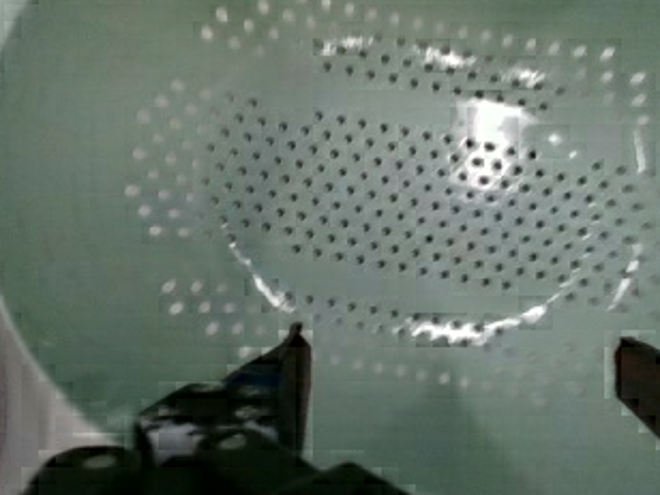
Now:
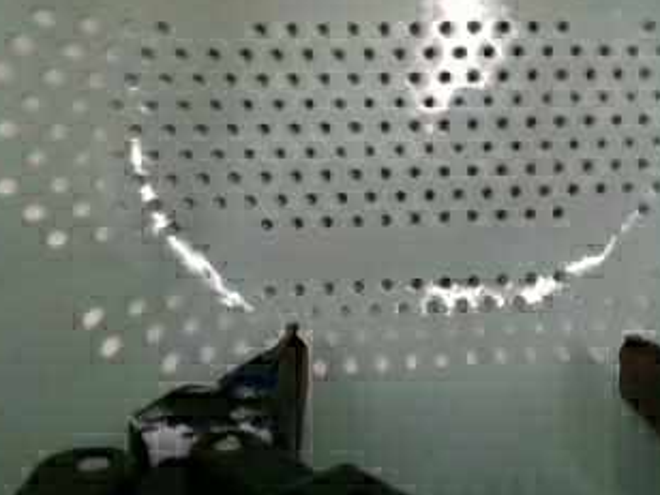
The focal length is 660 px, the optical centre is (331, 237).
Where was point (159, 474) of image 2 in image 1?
on the gripper
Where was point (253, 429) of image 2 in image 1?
on the gripper
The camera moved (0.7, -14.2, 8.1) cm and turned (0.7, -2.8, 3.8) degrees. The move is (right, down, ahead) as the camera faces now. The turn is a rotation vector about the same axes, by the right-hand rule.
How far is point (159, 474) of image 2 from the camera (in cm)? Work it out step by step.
In image 1: it moves with the camera, so can't triangulate
Estimated depth ~ 10.3 cm
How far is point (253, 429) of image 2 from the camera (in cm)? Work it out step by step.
In image 1: it moves with the camera, so can't triangulate
Estimated depth ~ 10.8 cm
